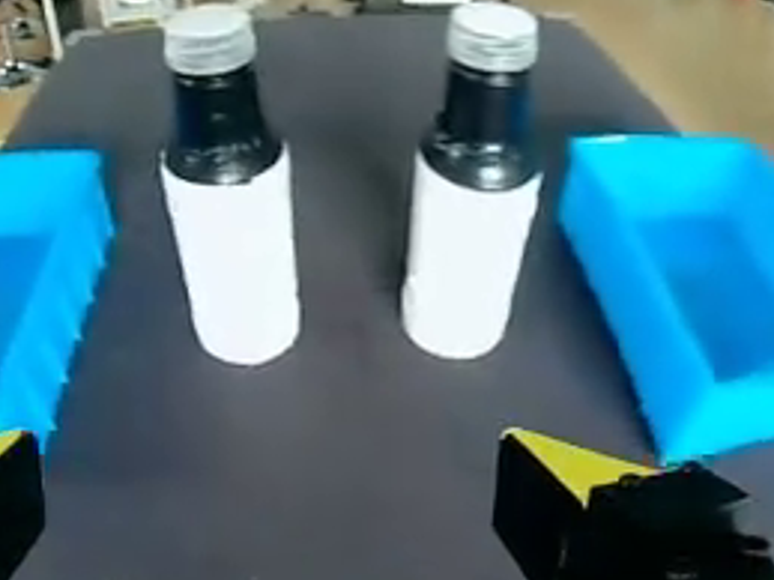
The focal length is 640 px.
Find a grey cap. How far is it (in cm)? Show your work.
Location: (207, 37)
Edge pixels: (165, 40), (255, 40)
Size in the image = 255 - 165 = 90 px
Real size ≈ 3.8 cm
Depth = focal length × real size / size in the image = 640 × 3.8 / 90 = 27.0 cm
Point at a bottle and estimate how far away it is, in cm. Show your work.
Location: (222, 165)
Edge pixels: (166, 189), (288, 179)
Size in the image = √((288 - 166)² + (189 - 179)²) = 122 px
Real size ≈ 5.9 cm
Depth = focal length × real size / size in the image = 640 × 5.9 / 122 = 31.0 cm
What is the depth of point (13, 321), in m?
0.388
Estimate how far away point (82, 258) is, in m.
0.384
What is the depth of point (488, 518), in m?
0.282
